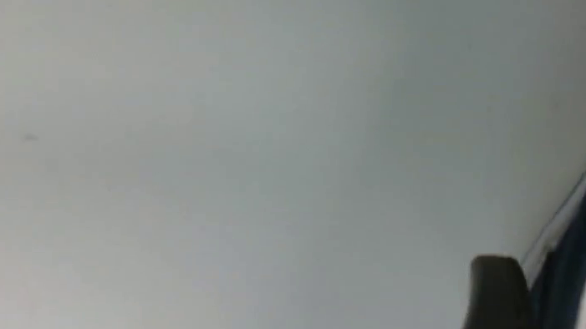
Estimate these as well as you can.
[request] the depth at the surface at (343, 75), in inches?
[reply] 9.5 in
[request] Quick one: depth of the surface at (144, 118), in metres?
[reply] 0.259 m
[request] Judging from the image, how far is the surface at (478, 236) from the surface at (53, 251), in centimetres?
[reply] 14.6 cm
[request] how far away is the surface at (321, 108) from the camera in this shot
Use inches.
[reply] 9.7 in
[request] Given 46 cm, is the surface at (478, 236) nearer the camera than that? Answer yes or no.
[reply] Yes
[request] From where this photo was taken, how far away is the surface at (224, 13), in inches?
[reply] 9.7 in
